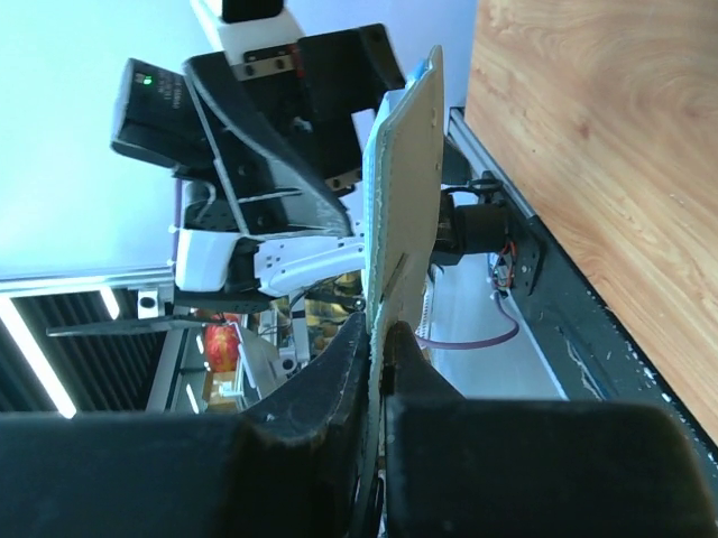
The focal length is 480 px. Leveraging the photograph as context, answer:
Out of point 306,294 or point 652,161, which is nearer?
point 652,161

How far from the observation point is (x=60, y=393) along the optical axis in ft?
11.324

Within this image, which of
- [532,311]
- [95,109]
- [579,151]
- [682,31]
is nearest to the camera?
[682,31]

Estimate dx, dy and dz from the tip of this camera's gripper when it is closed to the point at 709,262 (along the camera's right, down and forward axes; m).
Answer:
(0.214, -0.021, 0.134)

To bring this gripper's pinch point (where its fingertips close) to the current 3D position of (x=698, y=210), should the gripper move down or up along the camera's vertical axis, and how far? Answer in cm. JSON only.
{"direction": "up", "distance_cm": 5.5}

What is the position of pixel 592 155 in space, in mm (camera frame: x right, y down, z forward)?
(206, -100, 405)

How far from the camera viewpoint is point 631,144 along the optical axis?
0.351 metres

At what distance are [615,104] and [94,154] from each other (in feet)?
2.487

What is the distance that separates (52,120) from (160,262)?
29.3cm

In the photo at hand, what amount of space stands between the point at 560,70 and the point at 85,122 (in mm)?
688

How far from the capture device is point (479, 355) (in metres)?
0.768

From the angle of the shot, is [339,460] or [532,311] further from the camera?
[532,311]

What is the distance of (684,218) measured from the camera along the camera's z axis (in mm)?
302

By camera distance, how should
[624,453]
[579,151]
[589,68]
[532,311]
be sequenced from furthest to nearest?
[532,311] → [579,151] → [589,68] → [624,453]

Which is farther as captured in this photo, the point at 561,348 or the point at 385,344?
the point at 561,348

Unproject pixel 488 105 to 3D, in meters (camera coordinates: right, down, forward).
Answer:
(0.179, -0.224, 0.645)

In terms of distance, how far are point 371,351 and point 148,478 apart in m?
0.083

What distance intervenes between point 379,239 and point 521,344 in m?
0.531

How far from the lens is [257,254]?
25.22 inches

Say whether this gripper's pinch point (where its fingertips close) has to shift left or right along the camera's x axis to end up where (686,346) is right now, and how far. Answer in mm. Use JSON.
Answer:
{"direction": "right", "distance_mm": 217}

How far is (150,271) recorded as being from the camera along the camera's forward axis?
94.8 centimetres

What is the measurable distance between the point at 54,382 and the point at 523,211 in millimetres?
3678

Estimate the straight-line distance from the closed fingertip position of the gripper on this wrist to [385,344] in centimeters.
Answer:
3.2

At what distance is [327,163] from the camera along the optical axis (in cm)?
31.6

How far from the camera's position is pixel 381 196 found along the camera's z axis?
109 millimetres

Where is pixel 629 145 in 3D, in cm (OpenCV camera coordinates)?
(21.0, -9.6, 35.3)

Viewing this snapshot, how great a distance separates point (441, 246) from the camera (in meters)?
0.558
